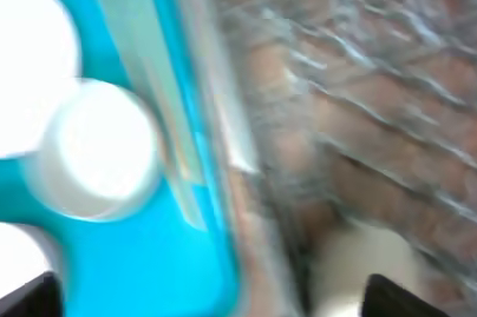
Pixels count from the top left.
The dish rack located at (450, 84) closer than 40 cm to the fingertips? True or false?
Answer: true
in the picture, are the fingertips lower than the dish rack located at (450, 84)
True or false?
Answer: true
